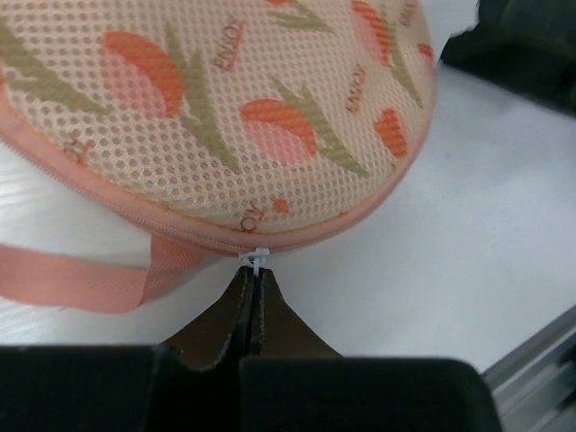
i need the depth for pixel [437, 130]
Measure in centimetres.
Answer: 24.8 centimetres.
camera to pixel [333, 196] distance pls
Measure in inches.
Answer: 6.0 inches.
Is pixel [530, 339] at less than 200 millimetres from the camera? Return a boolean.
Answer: False
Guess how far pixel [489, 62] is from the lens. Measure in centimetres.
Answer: 21.2 centimetres.
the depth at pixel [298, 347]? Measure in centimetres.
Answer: 7.7 centimetres.
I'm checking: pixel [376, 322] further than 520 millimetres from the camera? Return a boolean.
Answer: False
